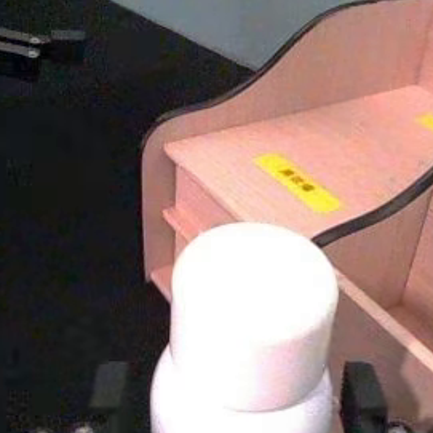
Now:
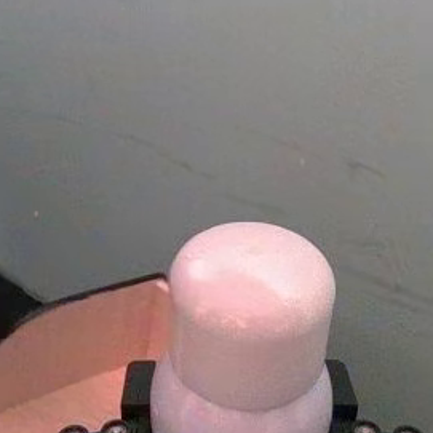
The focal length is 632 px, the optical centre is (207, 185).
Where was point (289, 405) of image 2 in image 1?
moved
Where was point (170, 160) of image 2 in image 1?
out of view
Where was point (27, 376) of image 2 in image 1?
[320, 80]
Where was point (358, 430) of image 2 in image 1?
on the gripper
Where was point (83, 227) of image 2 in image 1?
out of view
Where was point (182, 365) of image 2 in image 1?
moved
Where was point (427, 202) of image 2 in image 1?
out of view
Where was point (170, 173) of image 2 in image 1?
out of view
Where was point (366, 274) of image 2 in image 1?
out of view
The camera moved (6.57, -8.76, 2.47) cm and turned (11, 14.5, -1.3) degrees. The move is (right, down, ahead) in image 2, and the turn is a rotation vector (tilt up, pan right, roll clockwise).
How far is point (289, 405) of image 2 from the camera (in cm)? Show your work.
Match in image 1: it moved, so can't triangulate
Estimated depth ≈ 12.8 cm
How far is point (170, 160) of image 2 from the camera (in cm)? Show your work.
Match in image 1: out of view, so can't triangulate
Estimated depth ≈ 44.1 cm
